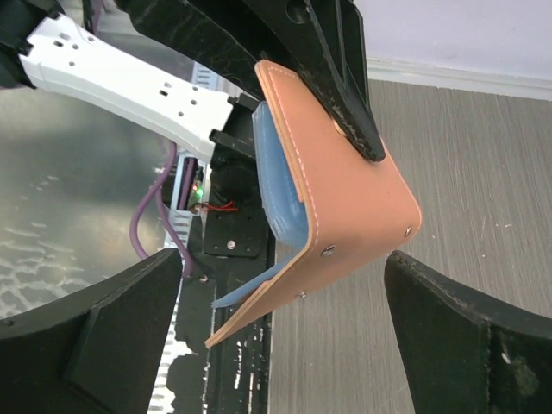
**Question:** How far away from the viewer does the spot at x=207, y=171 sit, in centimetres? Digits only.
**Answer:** 50.7

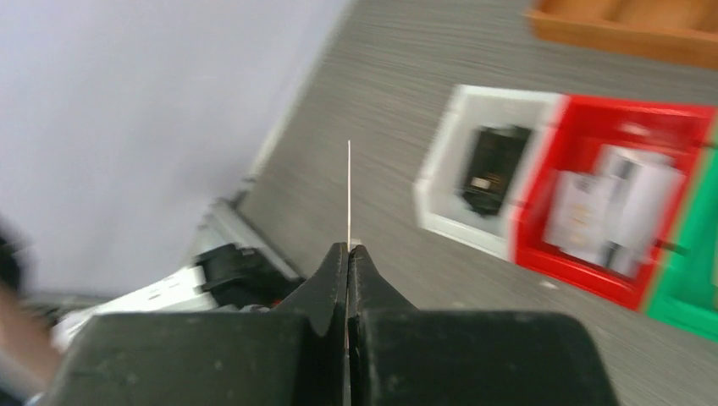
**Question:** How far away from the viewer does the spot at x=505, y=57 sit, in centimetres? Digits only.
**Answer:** 50.6

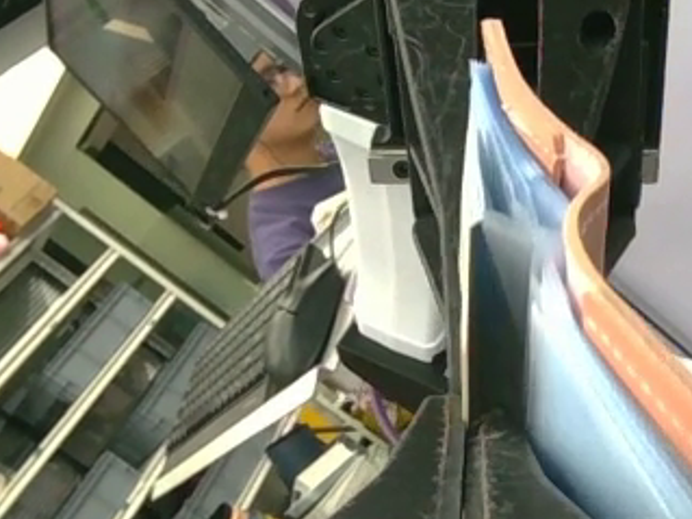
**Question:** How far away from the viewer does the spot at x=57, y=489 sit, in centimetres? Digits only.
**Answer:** 379.7

